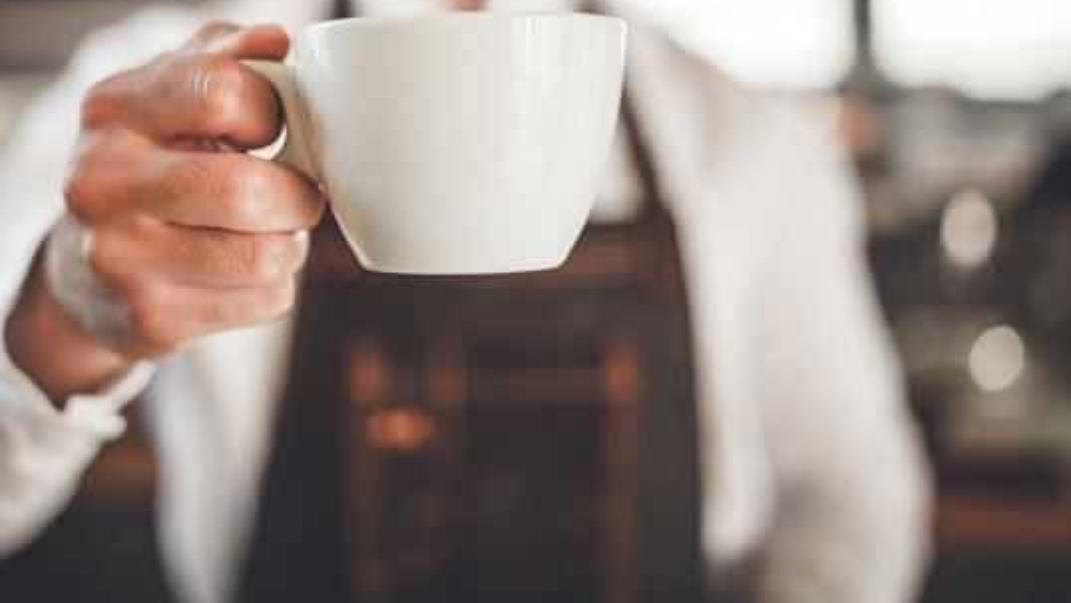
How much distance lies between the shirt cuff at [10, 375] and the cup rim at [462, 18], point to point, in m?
0.26 m
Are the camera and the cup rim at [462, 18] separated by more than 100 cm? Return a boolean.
False
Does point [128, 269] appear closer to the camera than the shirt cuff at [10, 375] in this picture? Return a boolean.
True
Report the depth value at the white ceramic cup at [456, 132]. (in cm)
57 cm
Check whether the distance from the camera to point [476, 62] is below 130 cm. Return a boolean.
True
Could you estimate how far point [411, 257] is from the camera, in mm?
590 mm
